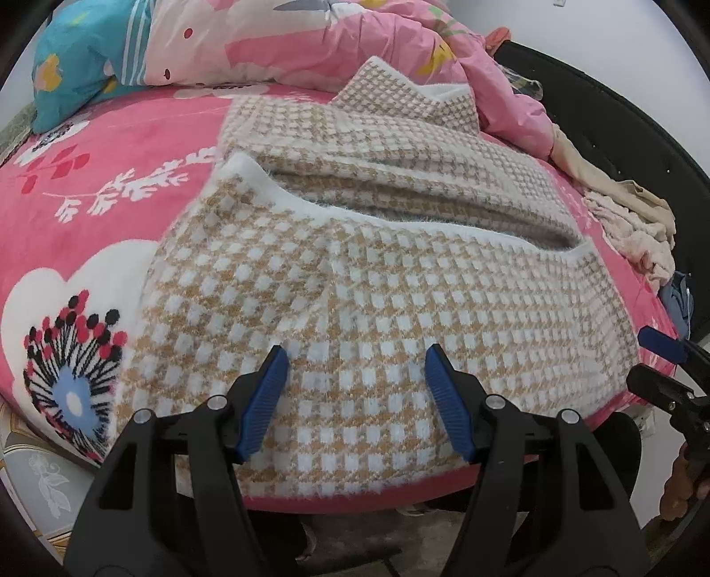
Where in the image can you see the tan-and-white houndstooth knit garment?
[399, 284]
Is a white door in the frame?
No
